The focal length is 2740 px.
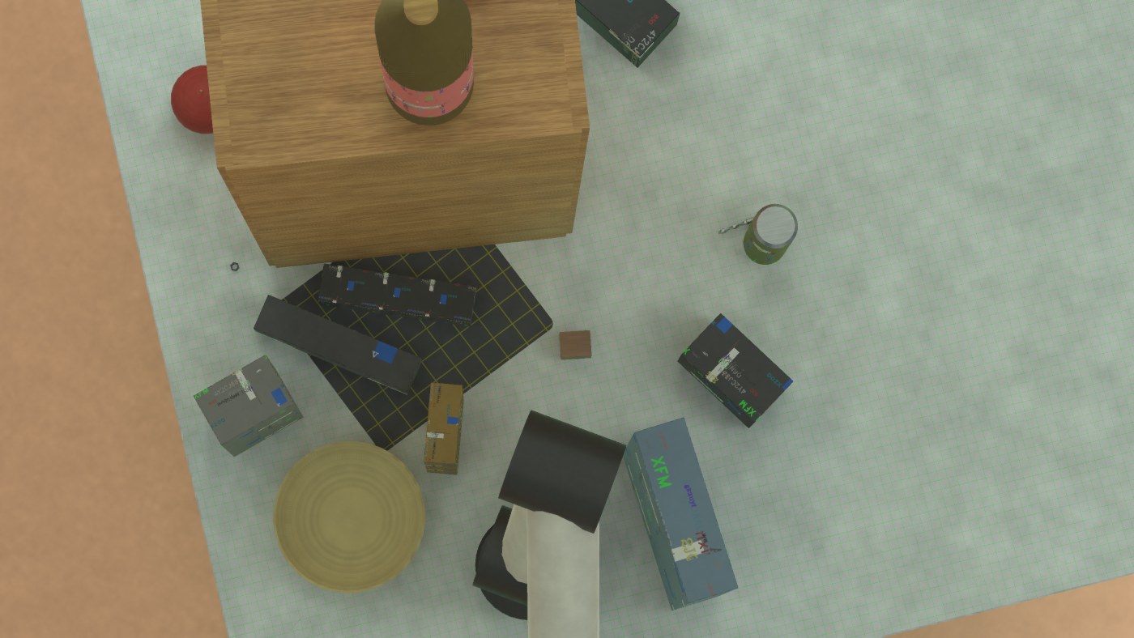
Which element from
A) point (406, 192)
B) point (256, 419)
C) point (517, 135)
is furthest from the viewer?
point (256, 419)

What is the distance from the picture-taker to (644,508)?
3.21m

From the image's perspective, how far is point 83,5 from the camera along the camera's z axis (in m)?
3.36

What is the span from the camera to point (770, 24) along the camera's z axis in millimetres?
3375

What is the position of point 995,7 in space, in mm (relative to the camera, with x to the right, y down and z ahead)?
(529, -385, 3385)

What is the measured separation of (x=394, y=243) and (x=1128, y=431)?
3.009ft

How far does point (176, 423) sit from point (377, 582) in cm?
105.7

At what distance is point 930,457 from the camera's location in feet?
10.85

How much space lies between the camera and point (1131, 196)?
11.015 feet

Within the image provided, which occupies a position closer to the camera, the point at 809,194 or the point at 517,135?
the point at 517,135

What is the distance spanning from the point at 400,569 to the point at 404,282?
1.123 ft

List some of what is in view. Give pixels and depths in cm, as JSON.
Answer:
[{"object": "box", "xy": [444, 428], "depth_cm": 313.2}]

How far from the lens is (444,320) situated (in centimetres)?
328.6

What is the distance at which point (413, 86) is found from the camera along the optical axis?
8.307ft

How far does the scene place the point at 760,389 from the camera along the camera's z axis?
3.24 meters

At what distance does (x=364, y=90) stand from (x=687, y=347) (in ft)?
2.46

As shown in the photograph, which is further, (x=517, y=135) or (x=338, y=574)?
(x=338, y=574)

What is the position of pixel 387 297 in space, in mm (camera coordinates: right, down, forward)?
(-215, -26, 3275)
